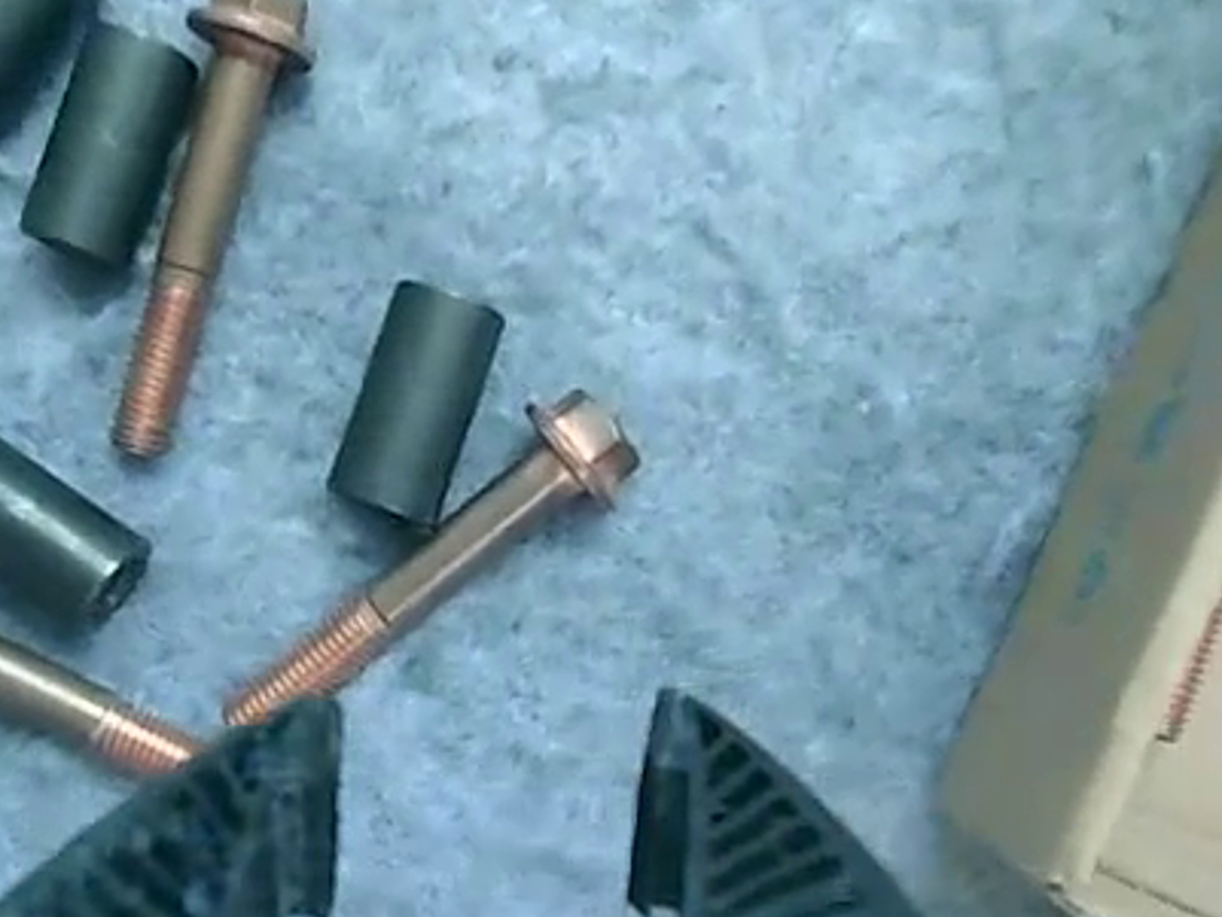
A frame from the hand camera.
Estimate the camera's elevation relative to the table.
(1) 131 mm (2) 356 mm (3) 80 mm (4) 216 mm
4
